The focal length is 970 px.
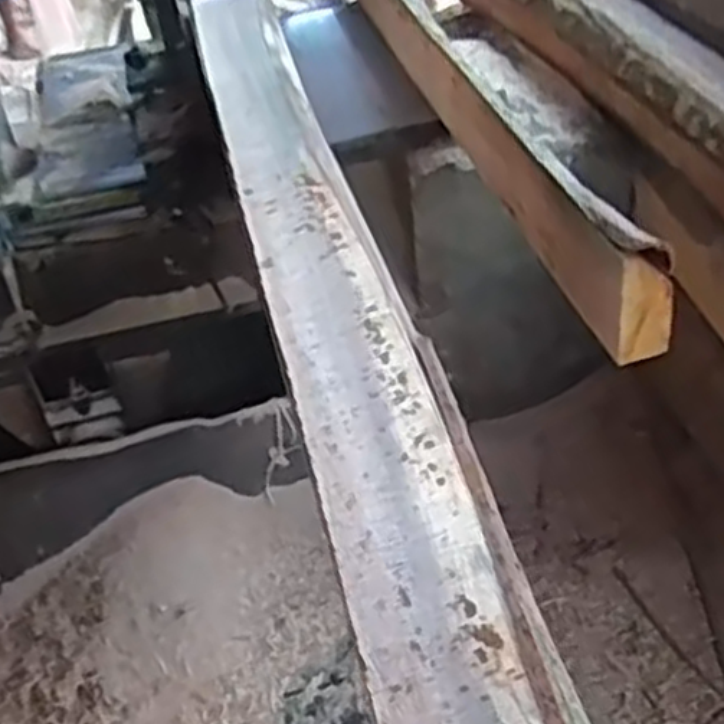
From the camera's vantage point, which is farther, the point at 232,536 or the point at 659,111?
the point at 232,536

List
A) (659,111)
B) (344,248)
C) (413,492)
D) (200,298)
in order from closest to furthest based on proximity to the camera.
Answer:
1. (413,492)
2. (344,248)
3. (659,111)
4. (200,298)

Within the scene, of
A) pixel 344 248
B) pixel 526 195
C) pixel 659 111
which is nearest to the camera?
pixel 344 248

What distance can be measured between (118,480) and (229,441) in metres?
0.240

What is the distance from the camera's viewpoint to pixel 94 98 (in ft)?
6.545

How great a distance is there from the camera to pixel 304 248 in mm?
1060

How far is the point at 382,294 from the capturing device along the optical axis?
972mm

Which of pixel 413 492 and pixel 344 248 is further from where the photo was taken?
pixel 344 248

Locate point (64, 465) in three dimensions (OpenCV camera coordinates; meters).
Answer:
(-0.595, 0.212, 1.948)

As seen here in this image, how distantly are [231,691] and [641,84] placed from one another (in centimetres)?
132.0

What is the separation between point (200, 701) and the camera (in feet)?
5.570

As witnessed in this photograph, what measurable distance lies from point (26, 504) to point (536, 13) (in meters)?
1.479

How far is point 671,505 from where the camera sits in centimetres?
194.3

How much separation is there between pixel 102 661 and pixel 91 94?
1102 millimetres

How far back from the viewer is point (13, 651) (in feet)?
6.118

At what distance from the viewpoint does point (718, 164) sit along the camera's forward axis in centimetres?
157.2

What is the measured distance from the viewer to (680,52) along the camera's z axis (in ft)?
5.836

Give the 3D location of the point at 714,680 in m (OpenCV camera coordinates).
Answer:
(0.628, 0.567, 1.653)

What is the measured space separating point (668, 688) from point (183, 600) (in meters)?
0.907

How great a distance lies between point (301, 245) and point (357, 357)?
0.699ft

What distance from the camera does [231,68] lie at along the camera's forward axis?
4.825 ft

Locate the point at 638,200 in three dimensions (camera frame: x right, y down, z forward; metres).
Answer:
(0.526, -0.299, 1.881)

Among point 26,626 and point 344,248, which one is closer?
point 344,248
